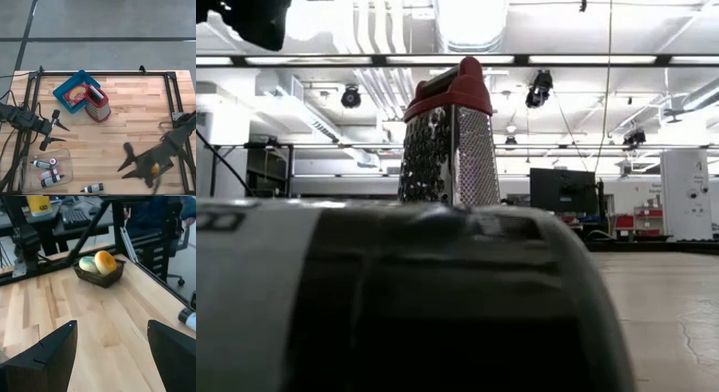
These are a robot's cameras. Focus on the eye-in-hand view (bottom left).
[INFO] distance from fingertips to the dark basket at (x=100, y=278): 42.5 cm.
